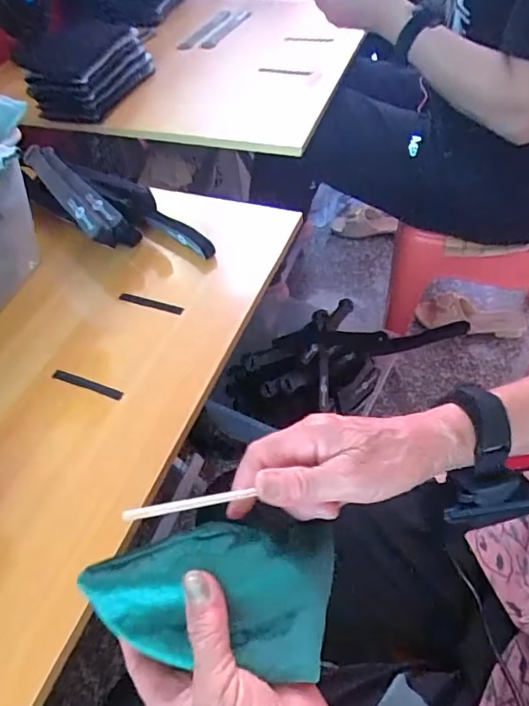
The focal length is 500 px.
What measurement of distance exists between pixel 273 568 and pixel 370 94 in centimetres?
69.0

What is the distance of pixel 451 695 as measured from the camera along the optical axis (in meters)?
0.366

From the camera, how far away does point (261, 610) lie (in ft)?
0.961

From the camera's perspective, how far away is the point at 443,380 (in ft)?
3.367

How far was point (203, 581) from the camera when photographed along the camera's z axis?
28.9cm

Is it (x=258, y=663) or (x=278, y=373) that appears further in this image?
(x=278, y=373)

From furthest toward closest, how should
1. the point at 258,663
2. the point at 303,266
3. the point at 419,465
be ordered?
the point at 303,266 > the point at 419,465 > the point at 258,663

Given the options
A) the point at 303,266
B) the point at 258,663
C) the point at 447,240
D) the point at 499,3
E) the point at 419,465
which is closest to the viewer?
the point at 258,663

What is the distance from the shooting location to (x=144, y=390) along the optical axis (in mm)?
461

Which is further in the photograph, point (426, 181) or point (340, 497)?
point (426, 181)

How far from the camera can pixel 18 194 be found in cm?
50.7

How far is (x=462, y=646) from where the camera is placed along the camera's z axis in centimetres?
39.3

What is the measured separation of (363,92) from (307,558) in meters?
0.680

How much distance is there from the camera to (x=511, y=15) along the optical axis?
619 millimetres

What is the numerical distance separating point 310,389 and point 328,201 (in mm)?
773

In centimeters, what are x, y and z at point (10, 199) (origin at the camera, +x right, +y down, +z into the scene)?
(-25.0, -15.1, 49.7)

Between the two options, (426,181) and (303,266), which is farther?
(303,266)

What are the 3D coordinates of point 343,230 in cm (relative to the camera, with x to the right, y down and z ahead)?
(20.8, -32.1, 132.6)

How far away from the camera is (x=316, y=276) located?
125.7 cm

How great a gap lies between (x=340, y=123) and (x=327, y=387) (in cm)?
42.9

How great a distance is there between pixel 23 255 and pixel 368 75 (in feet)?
1.738

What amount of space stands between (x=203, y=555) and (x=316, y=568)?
2.70 inches

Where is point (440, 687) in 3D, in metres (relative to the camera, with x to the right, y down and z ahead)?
(0.129, 0.246, 0.371)
